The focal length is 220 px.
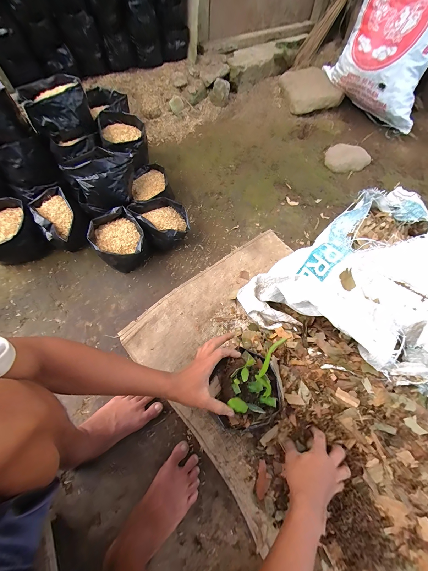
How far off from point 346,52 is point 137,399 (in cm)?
156.0

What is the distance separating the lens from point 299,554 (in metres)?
0.31

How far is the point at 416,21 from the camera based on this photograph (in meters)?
0.84

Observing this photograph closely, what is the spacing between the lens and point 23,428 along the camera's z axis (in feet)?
0.65

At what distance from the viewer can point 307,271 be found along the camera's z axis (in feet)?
2.08

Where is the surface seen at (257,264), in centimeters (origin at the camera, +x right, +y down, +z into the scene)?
(14.4, -7.2, 74.0)

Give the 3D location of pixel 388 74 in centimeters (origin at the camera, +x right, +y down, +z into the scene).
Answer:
(74.0, -89.7, 93.8)

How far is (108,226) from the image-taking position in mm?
652

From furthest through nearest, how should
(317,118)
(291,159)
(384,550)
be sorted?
(317,118) > (291,159) > (384,550)

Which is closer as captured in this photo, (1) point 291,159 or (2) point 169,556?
(2) point 169,556

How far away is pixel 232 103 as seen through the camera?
1043mm

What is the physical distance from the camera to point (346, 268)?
0.59m

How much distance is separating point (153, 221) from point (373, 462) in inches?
30.52

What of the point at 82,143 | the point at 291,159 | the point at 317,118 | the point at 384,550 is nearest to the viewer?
the point at 384,550

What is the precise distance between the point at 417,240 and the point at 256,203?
51.2cm

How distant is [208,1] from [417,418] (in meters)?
1.49

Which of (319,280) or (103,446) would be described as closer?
(103,446)

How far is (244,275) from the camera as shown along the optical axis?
72.4 cm

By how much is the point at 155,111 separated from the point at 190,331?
0.93m

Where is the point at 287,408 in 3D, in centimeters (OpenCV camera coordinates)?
(16.8, 27.9, 50.2)

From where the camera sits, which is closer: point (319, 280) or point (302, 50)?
point (319, 280)

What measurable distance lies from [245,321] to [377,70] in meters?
1.22

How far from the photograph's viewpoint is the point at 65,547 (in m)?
0.41
